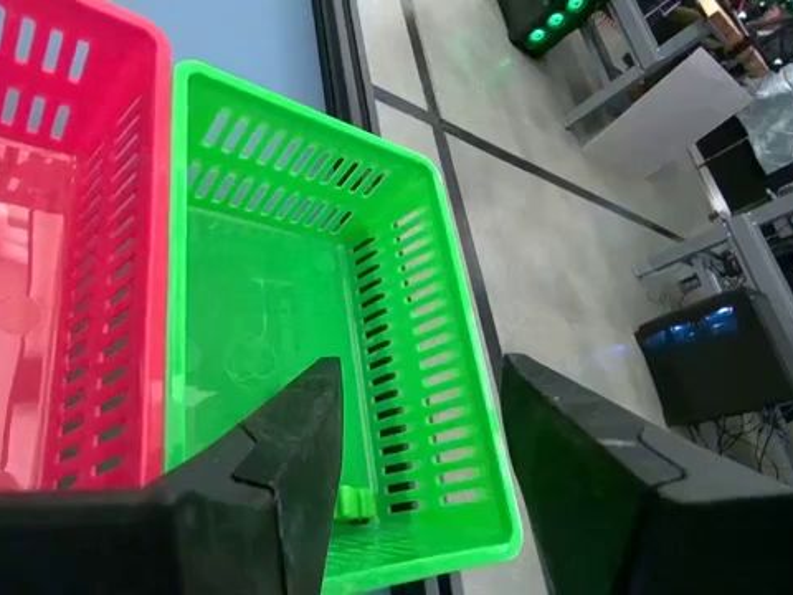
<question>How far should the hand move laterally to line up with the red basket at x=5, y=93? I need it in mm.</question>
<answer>120 millimeters left</answer>
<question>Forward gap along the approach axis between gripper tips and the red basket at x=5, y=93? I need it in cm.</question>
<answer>7.9 centimeters</answer>
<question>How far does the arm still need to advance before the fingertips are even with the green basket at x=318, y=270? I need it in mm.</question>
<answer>129 millimeters</answer>
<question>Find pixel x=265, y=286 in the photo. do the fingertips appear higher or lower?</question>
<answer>lower</answer>
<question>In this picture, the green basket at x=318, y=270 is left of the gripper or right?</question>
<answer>left</answer>
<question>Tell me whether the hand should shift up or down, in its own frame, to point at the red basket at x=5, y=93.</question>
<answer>up</answer>
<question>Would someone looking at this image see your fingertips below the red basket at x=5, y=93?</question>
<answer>yes</answer>
